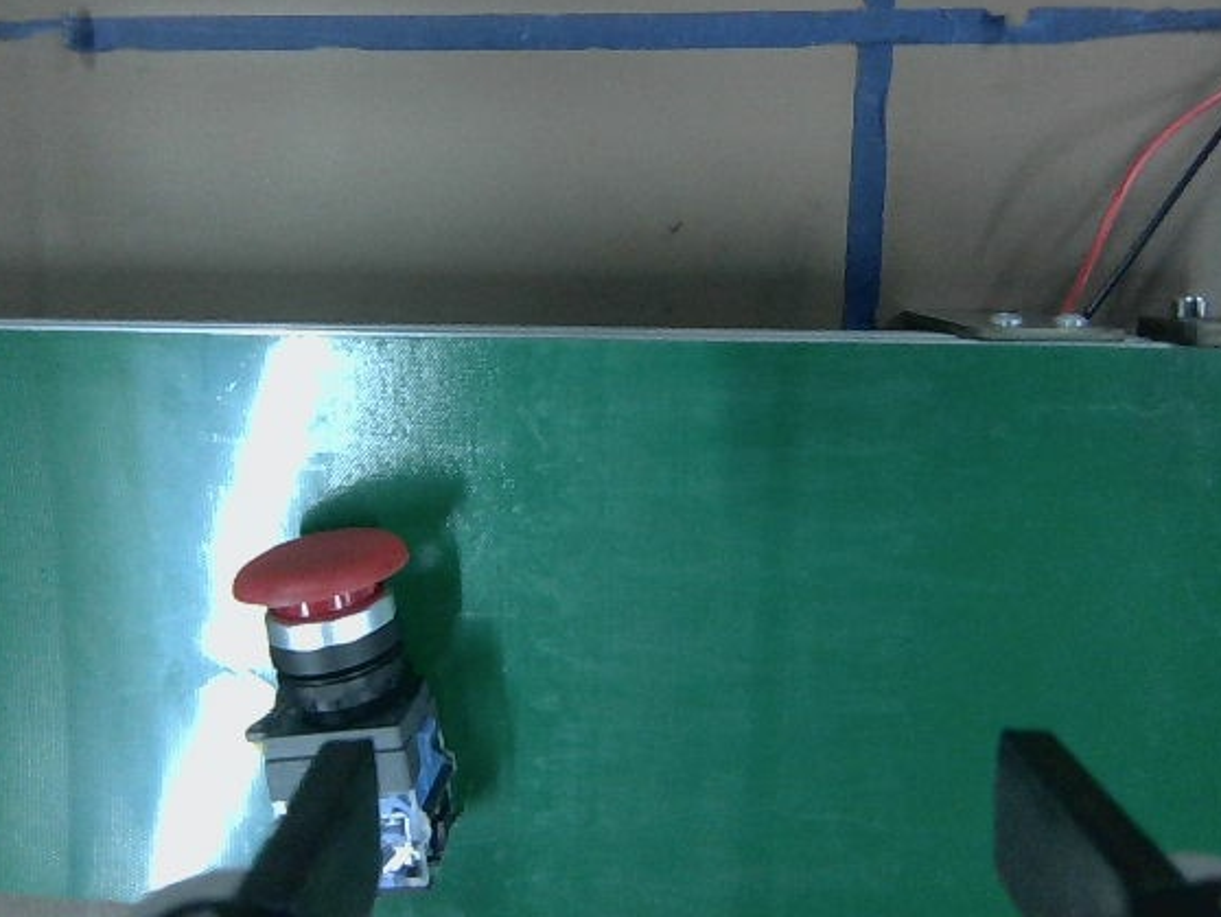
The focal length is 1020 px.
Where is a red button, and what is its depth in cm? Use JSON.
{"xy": [322, 576], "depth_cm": 22.8}
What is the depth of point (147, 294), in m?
0.32
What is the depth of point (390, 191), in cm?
30.8
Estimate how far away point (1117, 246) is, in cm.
29.3
